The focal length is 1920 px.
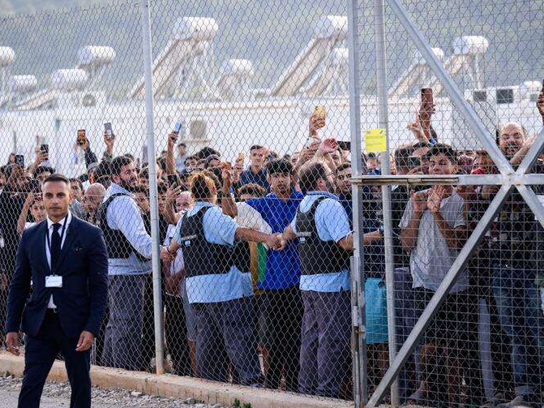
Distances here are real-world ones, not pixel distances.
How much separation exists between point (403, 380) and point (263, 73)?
3.24 meters

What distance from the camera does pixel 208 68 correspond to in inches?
758

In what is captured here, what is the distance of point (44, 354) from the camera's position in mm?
12471

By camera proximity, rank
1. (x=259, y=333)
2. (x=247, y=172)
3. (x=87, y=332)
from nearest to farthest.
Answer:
(x=87, y=332), (x=259, y=333), (x=247, y=172)

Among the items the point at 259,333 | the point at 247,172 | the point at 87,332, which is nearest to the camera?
the point at 87,332

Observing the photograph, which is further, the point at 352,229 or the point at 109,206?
the point at 109,206

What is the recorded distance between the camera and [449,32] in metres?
12.9

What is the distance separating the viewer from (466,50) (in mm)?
12896

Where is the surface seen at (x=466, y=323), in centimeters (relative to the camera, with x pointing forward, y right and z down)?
(1320, 134, 82)

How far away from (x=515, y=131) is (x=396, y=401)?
6.83 ft

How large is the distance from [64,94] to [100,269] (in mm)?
16302

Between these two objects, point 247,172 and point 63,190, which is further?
point 247,172

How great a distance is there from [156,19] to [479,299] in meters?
4.50

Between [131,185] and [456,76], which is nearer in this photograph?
[456,76]

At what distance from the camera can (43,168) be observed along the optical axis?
794 inches

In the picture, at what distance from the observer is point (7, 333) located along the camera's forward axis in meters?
12.8

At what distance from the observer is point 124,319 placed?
1708 centimetres

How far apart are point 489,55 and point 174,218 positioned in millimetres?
5941

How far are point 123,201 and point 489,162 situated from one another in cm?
452

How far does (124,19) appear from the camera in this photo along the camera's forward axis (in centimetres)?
1734

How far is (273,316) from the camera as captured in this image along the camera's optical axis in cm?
1628

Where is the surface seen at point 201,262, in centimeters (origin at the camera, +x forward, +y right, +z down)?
(1581, -58, 48)

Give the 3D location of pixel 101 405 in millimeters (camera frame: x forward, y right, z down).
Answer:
(15644, -1385, 1635)
